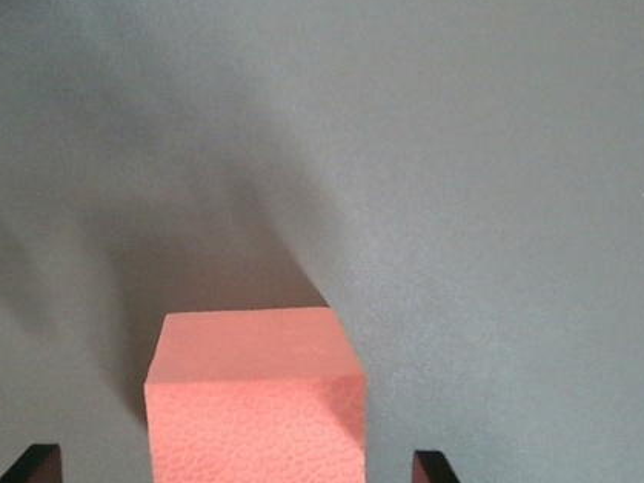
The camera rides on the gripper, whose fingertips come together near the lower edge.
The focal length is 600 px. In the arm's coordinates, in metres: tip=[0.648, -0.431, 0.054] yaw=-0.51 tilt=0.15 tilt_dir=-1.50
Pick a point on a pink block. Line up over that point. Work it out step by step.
Pink block: at (255, 394)
Where the gripper would land: (237, 481)
Gap right in the picture ≈ 0.005 m
Gap up in the picture ≈ 0.028 m
Picture right, in the arm's axes = (cos(yaw), sin(yaw)) = (cos(-0.51), sin(-0.51)) = (0.873, -0.488)
Picture up, in the arm's axes = (-sin(yaw), cos(yaw)) = (0.488, 0.873)
Move = gap right · picture right + gap up · picture up = 0.005 · (0.873, -0.488) + 0.028 · (0.488, 0.873) = (0.018, 0.022) m
Goal = tip + move = (0.648, -0.431) + (0.018, 0.022) = (0.666, -0.409) m
Length of the move = √(0.018² + 0.022²) = 0.028 m
Lined up to begin with (within 0.02 m)? 0.028 ≥ 0.02, so no
